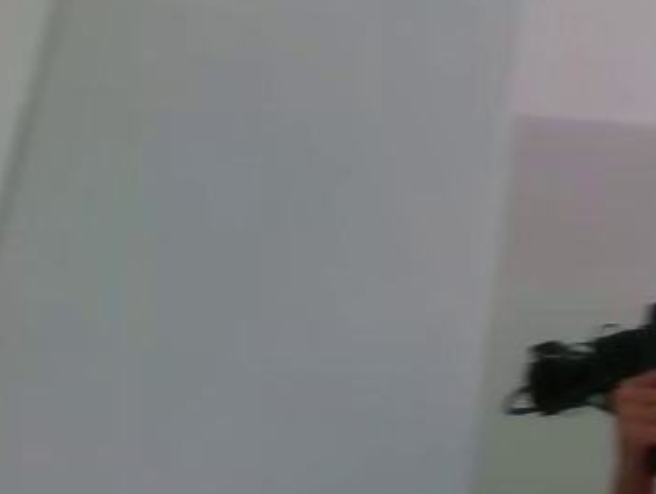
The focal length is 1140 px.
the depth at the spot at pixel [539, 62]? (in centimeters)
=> 202 cm
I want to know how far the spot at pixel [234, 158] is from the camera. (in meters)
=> 0.90 m
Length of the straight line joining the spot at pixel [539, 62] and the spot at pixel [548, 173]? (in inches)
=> 8 in
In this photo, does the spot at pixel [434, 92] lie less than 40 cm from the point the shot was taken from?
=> No
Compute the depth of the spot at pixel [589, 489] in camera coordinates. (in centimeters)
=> 177 cm
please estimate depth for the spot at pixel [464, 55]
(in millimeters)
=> 926 mm
